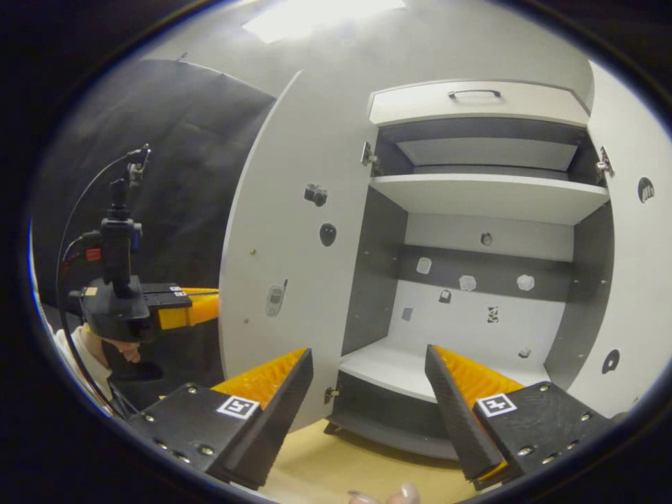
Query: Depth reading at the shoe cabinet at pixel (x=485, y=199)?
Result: 0.369 m
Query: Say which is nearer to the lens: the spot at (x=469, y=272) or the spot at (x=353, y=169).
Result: The spot at (x=353, y=169)
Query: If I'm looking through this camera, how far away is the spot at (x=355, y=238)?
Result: 0.409 m
